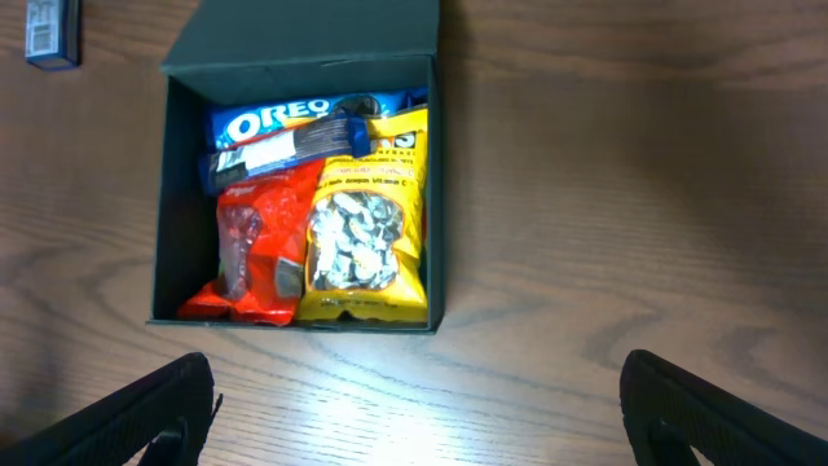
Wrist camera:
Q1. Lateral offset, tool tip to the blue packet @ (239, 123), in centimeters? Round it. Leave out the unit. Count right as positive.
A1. -14

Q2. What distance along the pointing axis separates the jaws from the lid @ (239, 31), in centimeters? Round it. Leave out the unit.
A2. 26

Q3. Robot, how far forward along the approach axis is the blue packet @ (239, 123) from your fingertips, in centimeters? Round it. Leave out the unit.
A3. 26

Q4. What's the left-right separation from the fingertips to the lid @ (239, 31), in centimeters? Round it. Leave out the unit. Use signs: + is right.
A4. -13

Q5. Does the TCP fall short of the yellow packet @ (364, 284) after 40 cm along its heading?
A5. no

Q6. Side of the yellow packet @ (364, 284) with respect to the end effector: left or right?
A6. left

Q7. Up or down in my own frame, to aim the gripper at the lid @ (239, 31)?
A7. up

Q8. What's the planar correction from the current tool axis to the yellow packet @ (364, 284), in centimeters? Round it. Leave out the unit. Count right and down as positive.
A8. (-3, 9)

